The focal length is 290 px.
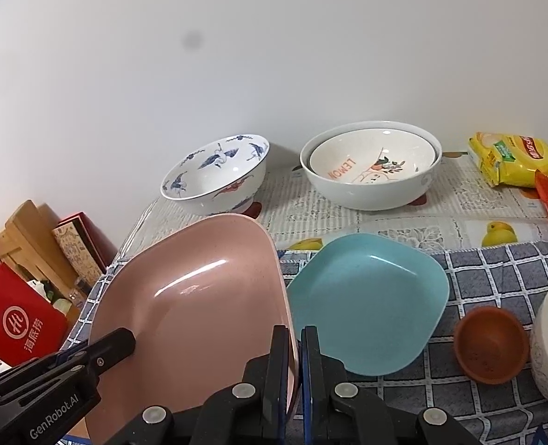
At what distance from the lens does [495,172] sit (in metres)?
0.310

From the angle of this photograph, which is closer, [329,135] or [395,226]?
[395,226]

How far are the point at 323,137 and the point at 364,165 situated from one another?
7.8cm

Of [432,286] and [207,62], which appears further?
[207,62]

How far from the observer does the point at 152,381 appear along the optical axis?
14.5cm

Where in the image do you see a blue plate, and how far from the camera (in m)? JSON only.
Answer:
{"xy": [372, 297], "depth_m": 0.264}

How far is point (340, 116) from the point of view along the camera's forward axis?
45.0 centimetres

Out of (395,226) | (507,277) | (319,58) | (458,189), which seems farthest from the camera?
(319,58)

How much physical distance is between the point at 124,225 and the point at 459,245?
2.413 feet

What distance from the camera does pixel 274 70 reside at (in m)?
0.422

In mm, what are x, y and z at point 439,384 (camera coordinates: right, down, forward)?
(137, 130, 180)

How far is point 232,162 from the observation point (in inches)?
19.86

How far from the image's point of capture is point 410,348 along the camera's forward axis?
207mm

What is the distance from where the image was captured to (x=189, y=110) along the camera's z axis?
0.486m

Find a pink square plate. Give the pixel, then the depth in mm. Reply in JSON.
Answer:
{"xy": [195, 297], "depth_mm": 174}

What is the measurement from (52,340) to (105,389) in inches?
27.32

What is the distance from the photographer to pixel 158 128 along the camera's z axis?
51.4 centimetres

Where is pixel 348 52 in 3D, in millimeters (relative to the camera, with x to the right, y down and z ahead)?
(109, -270, 382)

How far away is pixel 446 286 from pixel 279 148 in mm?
371

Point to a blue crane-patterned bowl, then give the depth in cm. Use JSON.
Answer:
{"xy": [214, 176], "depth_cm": 50.7}
